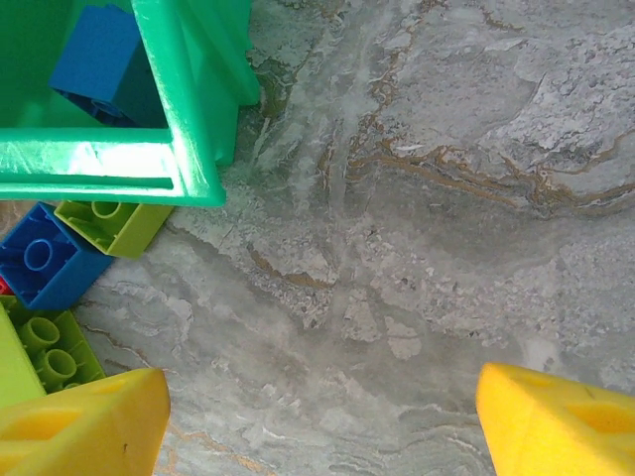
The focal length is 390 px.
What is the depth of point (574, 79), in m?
0.150
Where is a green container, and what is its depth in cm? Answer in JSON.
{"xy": [61, 156], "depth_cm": 13.8}
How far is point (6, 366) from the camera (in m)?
0.137
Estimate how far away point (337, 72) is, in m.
0.170
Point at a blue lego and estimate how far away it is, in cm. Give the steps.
Pixel: (50, 265)
Opposite edges: (12, 231), (82, 294)
Span in pixels = √((82 − 12)² + (294 − 231)²) = 94 px
Real span ≈ 3.7 cm
Distance from the camera = focal length × real span / span in pixels = 390 × 3.7 / 94 = 15.4 cm
